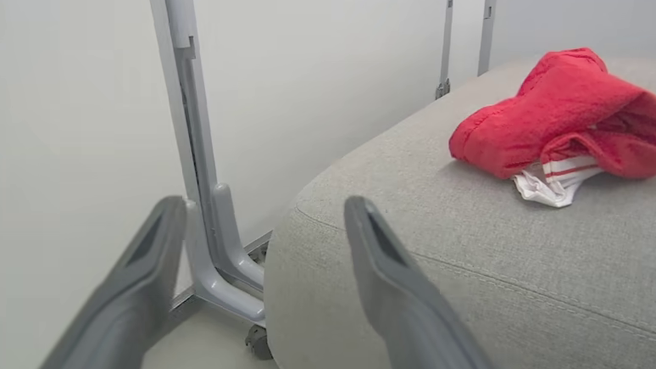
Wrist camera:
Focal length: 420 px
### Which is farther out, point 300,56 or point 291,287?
Point 300,56.

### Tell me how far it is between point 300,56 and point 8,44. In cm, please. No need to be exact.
55 centimetres.

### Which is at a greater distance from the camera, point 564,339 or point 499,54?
Point 499,54.

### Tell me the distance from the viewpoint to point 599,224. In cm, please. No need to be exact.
36 centimetres.

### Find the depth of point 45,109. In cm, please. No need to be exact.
46 centimetres.

